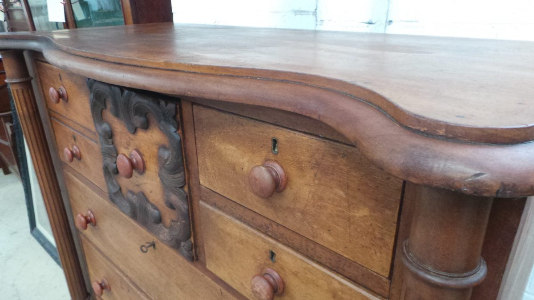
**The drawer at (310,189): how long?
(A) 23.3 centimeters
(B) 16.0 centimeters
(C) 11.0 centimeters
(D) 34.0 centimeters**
(D)

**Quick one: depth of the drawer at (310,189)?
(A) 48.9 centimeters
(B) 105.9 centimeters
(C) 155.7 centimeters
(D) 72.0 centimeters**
(D)

